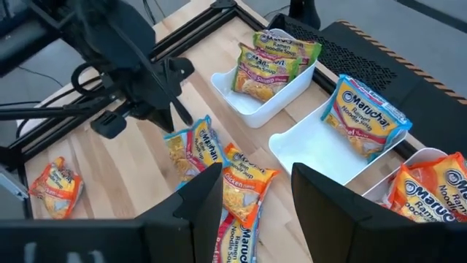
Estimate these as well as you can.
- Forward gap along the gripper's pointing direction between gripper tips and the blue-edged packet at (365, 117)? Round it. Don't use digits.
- Twenty-eight centimetres
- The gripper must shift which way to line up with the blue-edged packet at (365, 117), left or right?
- Right
